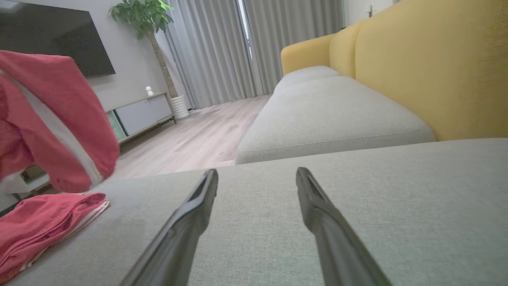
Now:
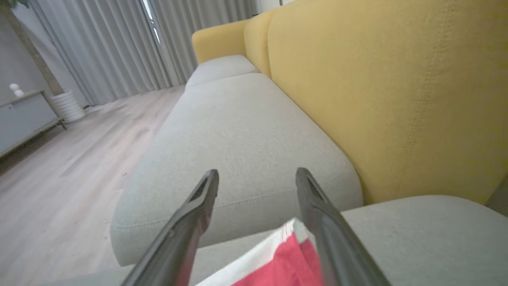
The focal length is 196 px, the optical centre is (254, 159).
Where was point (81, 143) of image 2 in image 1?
[187, 132]
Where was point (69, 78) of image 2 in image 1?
[181, 86]
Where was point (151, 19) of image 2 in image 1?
[248, 40]
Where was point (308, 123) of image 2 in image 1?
[391, 101]
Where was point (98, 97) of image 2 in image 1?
[199, 102]
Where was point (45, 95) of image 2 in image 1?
[166, 96]
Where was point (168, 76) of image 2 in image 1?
[254, 87]
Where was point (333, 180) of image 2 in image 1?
[409, 133]
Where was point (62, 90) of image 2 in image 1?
[177, 94]
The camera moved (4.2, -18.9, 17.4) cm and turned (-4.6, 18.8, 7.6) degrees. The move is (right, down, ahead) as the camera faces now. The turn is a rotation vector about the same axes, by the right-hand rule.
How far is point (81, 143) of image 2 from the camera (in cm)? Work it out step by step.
Match in image 1: (187, 132)
Lens distortion: small
Corrected for the turn = (187, 132) rotated by (4.6, -18.8, -7.6) degrees = (96, 125)
Parallax in y = 125 − 143 = -18 px
Pixels from centre = 125 − 159 = -34 px
Depth = (focal length × move down − pixels from centre × move ahead) / parallax = (196 × (-18.9) − (-34) × 17.4) / (-18) = (-3704.4 − (-591.6)) / (-18) = -3112.8 / (-18) = 172.9 cm
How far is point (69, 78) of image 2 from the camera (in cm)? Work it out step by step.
Match in image 1: (181, 86)
Lens distortion: too large to triangulate
Depth ≈ 270.5 cm
